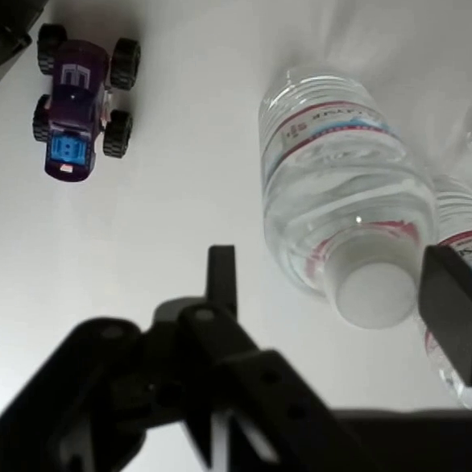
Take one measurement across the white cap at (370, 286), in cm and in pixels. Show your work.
Real size: about 3.1 cm
Opposite edges: (367, 329), (374, 230)
Size in pixels = sqrt((374 - 367)^2 + (329 - 230)^2) = 99 px
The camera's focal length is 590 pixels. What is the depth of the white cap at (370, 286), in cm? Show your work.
Distance = focal length * real size / size in pixels = 590 * 3.1 / 99 = 18.5 cm
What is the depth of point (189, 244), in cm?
41.0
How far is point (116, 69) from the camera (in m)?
0.34
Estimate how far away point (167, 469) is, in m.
0.51
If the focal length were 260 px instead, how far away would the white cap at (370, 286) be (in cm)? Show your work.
Distance = focal length * real size / size in pixels = 260 * 3.1 / 99 = 8.1 cm
